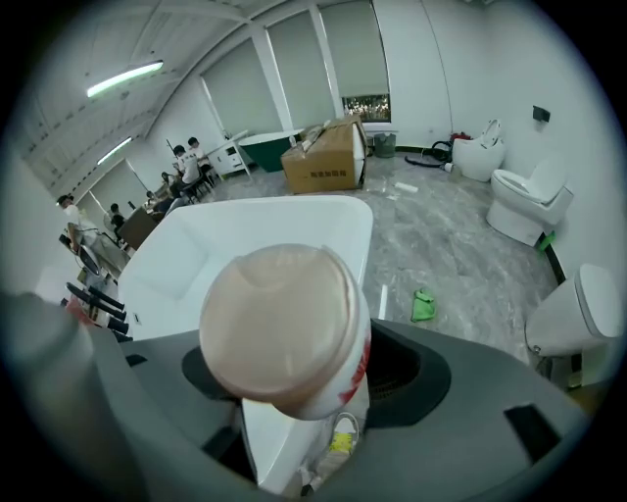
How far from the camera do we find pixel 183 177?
2270mm

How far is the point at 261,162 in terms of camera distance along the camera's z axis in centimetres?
231.1

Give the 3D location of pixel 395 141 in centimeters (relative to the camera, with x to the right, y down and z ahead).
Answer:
(119.5, -158.8, 174.5)

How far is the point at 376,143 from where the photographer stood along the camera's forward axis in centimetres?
181.8

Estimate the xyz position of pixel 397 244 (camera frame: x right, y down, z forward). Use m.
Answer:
(0.567, -0.031, 0.936)

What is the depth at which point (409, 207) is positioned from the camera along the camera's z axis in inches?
44.61

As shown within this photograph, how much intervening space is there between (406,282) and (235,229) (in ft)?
3.217

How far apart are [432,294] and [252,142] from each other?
3.007 meters

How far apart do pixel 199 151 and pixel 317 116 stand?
2783mm

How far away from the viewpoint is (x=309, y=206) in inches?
18.63

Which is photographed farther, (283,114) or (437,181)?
(283,114)

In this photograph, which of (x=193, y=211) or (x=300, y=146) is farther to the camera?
(x=300, y=146)

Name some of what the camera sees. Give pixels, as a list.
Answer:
- pink-capped white plastic bottle (285,323)

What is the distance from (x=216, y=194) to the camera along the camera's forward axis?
2678 millimetres

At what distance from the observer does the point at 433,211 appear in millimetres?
1037

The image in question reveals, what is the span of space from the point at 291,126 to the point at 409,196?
2403 millimetres

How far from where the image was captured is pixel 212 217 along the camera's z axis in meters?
0.722

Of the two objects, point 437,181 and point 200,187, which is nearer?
point 437,181
